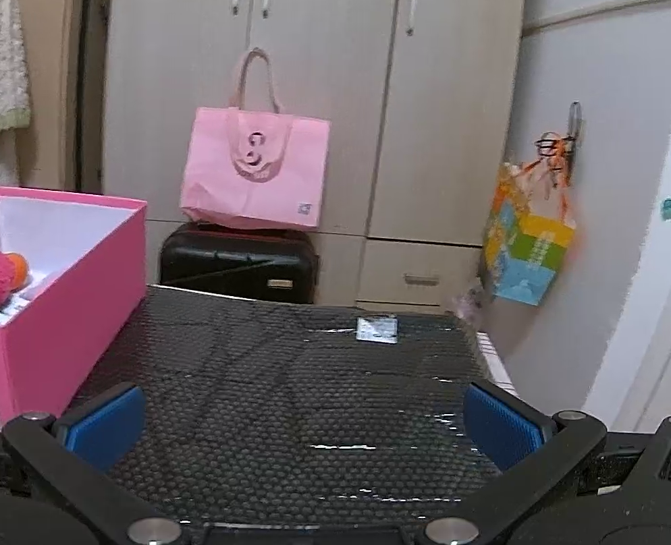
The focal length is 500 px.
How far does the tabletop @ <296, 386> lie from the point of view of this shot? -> 42.7 cm from the camera.
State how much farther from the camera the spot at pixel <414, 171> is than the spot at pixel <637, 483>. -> The spot at pixel <414, 171> is farther by 119.7 cm.
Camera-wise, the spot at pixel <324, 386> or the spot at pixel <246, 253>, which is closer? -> the spot at pixel <324, 386>
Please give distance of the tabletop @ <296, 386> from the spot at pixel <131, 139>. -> Best guess: 95.0 cm.
